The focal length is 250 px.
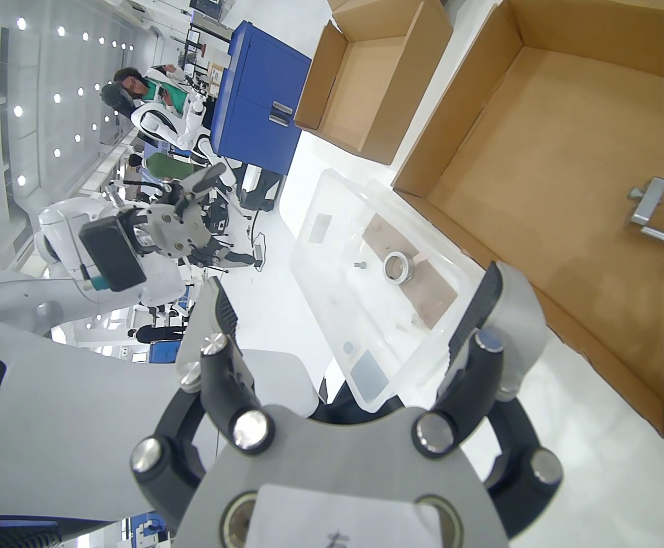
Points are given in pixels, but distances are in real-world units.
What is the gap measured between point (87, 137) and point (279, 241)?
5107mm

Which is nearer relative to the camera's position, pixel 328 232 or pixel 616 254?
pixel 616 254

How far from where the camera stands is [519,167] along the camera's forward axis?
25.7 centimetres

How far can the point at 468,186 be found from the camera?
0.298 m

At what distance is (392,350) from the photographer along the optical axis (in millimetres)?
372

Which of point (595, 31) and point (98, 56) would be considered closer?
point (595, 31)

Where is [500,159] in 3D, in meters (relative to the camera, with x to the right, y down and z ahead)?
(0.175, -0.115, 0.273)

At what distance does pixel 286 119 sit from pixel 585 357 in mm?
1535

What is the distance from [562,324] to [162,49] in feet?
28.175

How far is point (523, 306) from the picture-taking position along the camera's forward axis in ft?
0.265

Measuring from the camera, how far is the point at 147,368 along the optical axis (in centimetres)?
39.5

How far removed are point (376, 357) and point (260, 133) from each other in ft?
4.435

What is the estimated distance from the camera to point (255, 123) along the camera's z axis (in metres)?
1.274

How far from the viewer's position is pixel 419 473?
5.1cm

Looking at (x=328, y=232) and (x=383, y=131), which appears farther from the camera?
(x=328, y=232)

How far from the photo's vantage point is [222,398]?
0.218ft

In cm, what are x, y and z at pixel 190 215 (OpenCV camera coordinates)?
(-19.3, -6.1, 30.7)
